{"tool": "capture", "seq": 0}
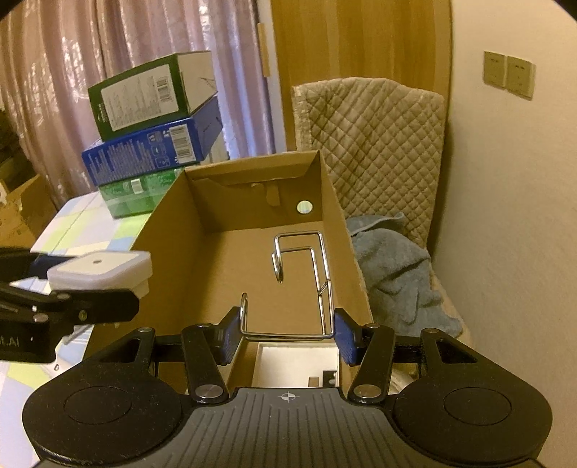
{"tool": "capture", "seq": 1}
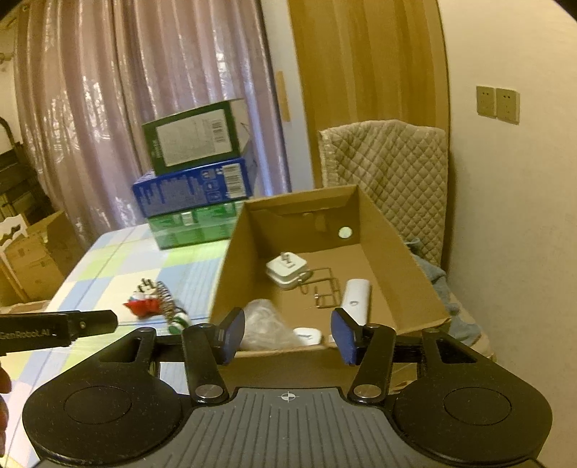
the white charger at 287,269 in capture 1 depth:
45.6 centimetres
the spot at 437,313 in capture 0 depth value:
61.6 centimetres
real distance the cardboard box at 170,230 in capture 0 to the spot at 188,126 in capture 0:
21.8 centimetres
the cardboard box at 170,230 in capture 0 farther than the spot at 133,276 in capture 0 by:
18.6 centimetres
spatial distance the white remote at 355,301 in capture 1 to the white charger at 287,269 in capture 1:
13.2 centimetres
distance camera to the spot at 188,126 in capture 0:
42.6 centimetres
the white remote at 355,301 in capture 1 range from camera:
38.0 centimetres
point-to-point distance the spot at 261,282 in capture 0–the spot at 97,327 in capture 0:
22.9 centimetres
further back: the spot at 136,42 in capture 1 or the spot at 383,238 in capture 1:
The spot at 136,42 in capture 1
